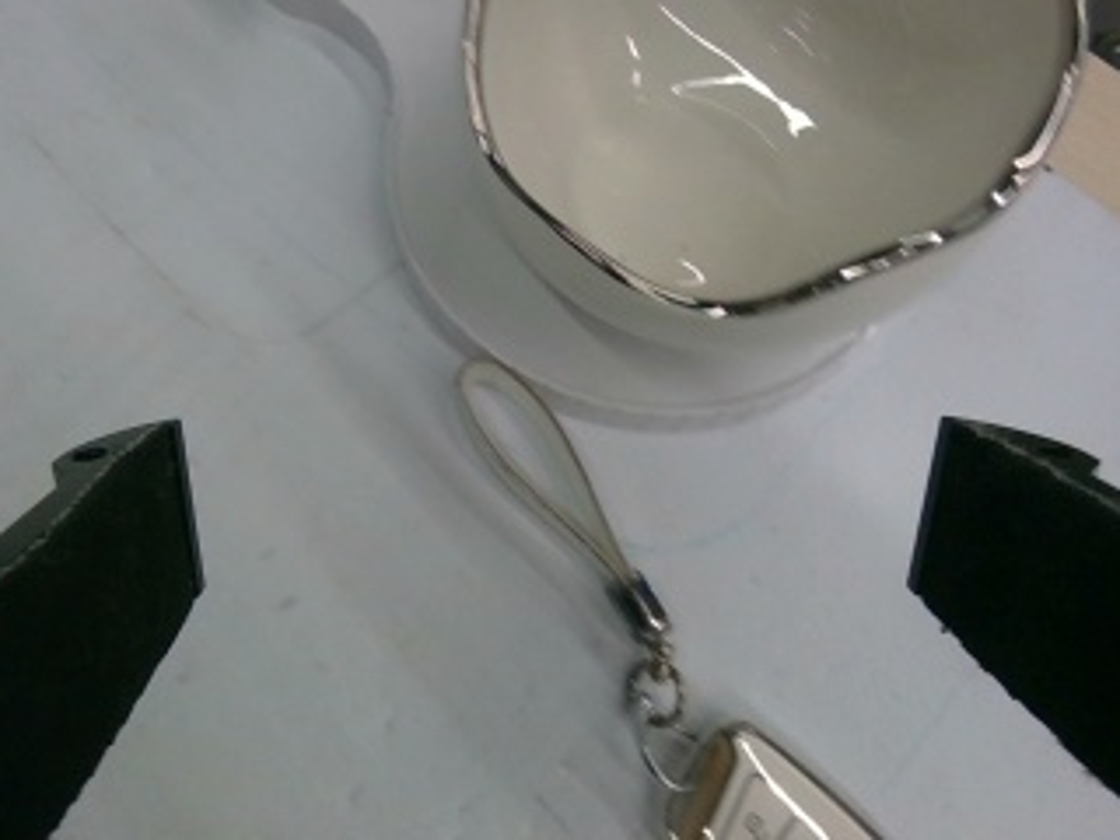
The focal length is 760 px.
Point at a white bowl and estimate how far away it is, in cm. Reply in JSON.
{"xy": [747, 148], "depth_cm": 23.4}
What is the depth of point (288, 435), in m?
0.222
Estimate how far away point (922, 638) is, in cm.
21.1
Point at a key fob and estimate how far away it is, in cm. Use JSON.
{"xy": [754, 799], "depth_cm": 18.3}
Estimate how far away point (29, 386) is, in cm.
22.4
